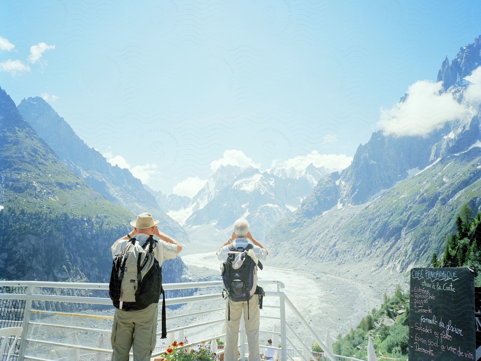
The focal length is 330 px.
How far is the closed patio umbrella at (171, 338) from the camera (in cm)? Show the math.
Opposite edges: (171, 332), (169, 346)
Real span ~ 33.8 cm
Span in pixels = sqrt((171 - 169)**2 + (346 - 332)**2) = 14 px
Distance from the camera = focal length * real span / span in pixels = 330 * 33.8 / 14 = 796.7 cm
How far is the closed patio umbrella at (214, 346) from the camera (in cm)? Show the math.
Opposite edges: (215, 338), (215, 353)
Real span ~ 33.5 cm
Span in pixels = 353 - 338 = 15 px
Distance from the camera = focal length * real span / span in pixels = 330 * 33.5 / 15 = 737.0 cm
